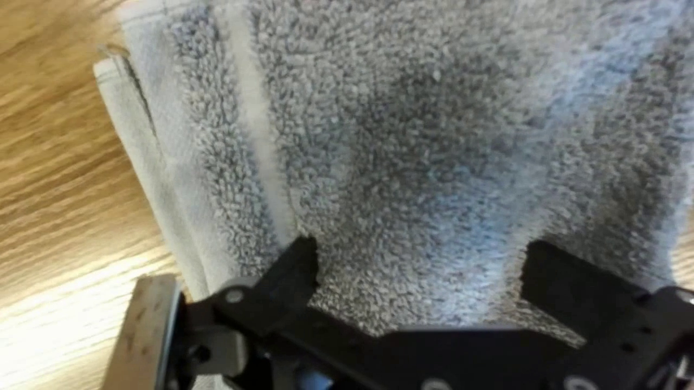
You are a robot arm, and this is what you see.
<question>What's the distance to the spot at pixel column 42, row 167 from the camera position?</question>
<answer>15.1 centimeters</answer>
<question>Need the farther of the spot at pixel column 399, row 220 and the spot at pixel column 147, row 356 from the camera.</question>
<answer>the spot at pixel column 399, row 220</answer>
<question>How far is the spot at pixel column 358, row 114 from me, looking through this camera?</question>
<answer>13.3 centimeters</answer>
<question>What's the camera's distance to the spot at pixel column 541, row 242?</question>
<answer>14.0 centimeters</answer>
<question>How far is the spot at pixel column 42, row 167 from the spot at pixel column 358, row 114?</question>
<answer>12.2 centimeters</answer>
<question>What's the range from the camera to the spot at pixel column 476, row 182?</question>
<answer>13.9 centimeters</answer>
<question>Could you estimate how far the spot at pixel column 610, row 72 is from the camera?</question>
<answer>12.4 centimeters</answer>
